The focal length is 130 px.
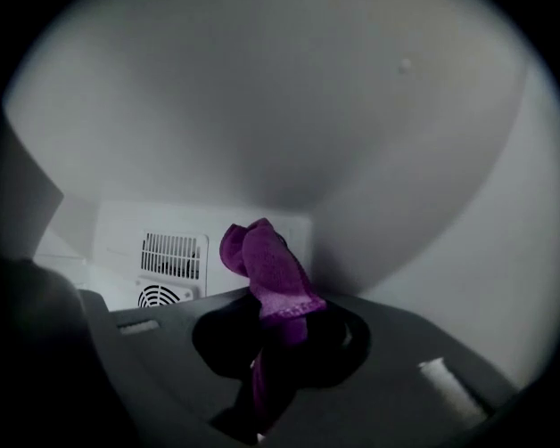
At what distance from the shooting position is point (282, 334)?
0.213 feet

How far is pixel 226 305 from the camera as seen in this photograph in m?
0.064

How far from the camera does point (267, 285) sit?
0.246 feet

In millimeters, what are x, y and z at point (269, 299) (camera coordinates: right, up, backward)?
(-6, -43, -71)

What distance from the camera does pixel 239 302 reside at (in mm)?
70

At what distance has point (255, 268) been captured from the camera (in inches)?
3.26

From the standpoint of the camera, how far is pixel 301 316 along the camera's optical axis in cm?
6.5

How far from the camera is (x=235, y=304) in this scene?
2.66 inches

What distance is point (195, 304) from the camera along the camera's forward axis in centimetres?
6.4

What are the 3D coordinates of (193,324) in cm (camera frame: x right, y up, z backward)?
(-4.0, -4.6, -4.8)

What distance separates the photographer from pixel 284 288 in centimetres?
7.3
